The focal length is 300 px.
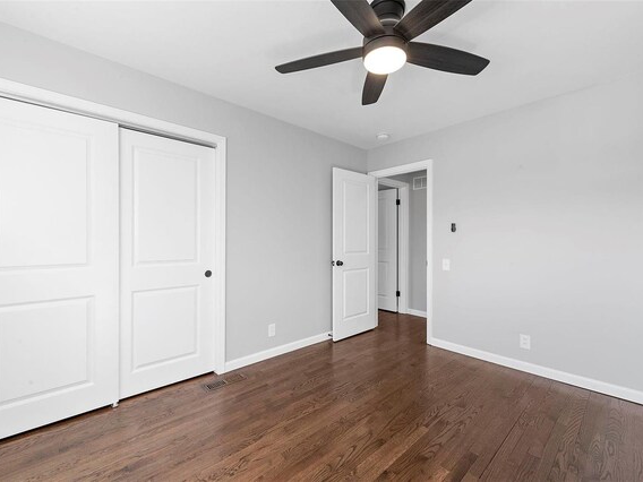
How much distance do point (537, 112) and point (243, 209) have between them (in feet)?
9.55

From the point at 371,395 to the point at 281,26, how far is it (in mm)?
2698

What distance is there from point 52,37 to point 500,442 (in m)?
3.84

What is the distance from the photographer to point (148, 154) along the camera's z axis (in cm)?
244

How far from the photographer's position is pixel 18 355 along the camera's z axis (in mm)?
1925

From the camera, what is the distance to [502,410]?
2220 millimetres

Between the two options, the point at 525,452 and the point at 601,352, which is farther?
the point at 601,352

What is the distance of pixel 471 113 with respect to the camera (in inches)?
122

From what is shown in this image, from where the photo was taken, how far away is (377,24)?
4.79ft

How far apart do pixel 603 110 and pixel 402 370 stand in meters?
2.81

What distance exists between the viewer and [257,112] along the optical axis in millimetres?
3085

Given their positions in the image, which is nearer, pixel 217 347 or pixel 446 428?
pixel 446 428

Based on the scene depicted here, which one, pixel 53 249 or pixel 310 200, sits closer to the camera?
pixel 53 249

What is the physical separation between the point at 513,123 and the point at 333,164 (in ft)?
6.36

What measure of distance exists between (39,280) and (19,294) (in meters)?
0.12

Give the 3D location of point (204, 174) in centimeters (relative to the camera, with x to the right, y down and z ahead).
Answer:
(-106, -60, 275)

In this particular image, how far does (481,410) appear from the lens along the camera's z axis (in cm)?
222

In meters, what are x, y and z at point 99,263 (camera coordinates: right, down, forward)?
(-1.61, 0.16, 2.20)

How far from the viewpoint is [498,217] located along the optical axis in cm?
308

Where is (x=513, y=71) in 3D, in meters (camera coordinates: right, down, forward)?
(1.48, -1.30, 2.34)

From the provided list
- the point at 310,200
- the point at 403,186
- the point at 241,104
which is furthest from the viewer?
the point at 403,186

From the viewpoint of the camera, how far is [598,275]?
2520mm

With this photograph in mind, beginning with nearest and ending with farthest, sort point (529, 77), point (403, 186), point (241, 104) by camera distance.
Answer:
point (529, 77) → point (241, 104) → point (403, 186)
